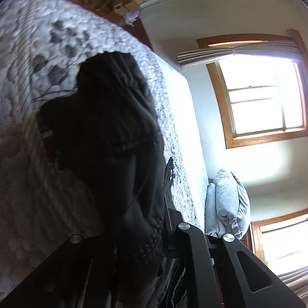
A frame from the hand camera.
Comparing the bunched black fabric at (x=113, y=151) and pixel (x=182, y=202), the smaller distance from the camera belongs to the bunched black fabric at (x=113, y=151).
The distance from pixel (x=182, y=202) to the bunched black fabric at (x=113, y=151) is 56.1 centimetres.
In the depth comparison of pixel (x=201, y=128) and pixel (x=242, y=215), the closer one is pixel (x=242, y=215).
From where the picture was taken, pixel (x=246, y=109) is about 181.9 centimetres away.
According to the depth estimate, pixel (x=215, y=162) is 219.7 centimetres from the camera.
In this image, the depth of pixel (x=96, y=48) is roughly 18.3 centimetres.
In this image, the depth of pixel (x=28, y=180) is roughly 8.7 centimetres.
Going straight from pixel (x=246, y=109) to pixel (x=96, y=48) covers 228.9 centimetres.
